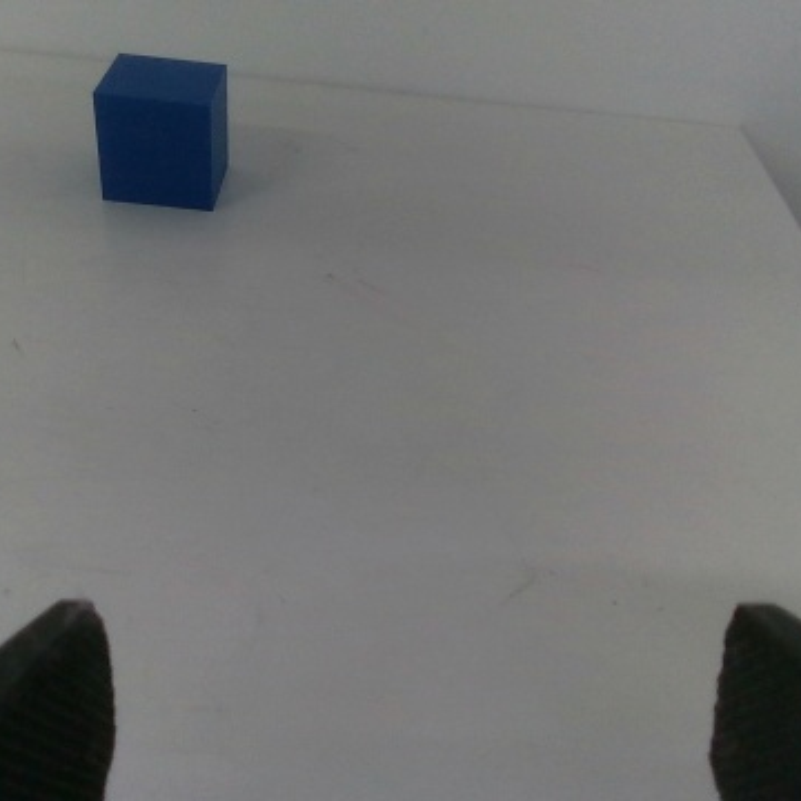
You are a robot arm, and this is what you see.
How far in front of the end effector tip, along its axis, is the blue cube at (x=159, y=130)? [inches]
14.2 inches

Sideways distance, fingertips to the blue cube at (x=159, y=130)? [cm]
9.9 centimetres to the left

